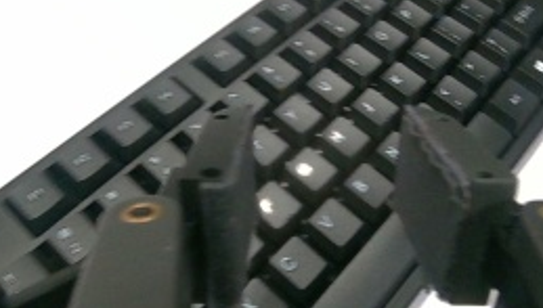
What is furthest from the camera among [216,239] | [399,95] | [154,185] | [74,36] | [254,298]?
[74,36]

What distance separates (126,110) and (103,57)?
51mm

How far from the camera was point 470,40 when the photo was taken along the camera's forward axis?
200 millimetres

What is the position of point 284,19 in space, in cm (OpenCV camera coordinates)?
(0.6, -5.7, 19.9)

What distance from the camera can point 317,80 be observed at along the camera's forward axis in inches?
7.22

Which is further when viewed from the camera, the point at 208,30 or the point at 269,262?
the point at 208,30

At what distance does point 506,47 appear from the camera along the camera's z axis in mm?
196

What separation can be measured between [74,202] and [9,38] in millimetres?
105

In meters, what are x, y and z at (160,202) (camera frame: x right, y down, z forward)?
(-0.019, 0.008, 0.079)

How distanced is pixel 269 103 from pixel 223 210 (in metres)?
0.102

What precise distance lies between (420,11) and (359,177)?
0.092 metres

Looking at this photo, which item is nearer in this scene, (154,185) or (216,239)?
(216,239)

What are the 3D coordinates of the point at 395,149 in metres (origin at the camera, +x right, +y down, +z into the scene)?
(0.046, -0.001, 0.167)

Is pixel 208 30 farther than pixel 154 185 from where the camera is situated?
Yes

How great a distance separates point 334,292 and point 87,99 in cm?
13.2

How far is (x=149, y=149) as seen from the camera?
0.167m

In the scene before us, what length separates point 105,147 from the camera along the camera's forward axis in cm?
16.9

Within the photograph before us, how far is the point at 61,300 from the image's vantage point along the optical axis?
0.073 meters

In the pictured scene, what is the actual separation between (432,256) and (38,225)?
12.6 centimetres

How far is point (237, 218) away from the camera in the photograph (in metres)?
0.086

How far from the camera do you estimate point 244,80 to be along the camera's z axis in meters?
0.186

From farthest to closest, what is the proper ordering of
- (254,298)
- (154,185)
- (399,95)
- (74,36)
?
(74,36) > (399,95) > (154,185) > (254,298)

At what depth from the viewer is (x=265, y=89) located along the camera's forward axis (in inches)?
7.25
